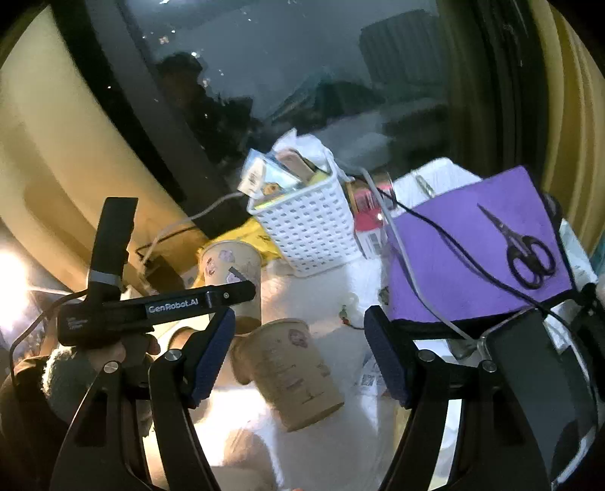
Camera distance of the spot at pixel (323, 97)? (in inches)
14.8 in
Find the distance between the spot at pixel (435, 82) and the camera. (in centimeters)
43.4 cm
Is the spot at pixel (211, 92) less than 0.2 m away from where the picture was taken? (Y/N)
N
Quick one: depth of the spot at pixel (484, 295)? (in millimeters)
147 mm
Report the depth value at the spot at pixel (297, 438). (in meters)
0.155 m
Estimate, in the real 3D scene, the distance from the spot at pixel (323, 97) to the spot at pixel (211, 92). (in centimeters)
20.9 cm
